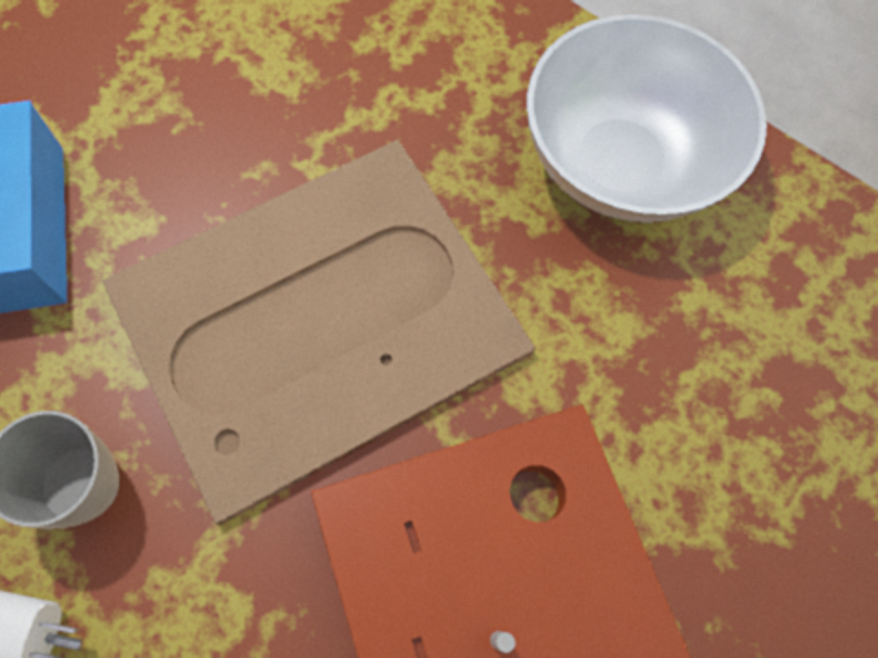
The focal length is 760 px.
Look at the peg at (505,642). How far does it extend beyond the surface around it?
21mm.

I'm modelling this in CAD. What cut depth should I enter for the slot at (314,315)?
5mm.

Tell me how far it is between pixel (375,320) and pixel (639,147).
190mm.

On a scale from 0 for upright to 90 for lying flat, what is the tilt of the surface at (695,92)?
33 degrees.

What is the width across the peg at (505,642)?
8mm.

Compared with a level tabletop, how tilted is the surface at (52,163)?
90 degrees.

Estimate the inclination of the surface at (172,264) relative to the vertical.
90 degrees.

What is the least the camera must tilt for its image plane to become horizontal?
21 degrees.

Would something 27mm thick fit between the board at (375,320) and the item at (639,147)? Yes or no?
Yes.

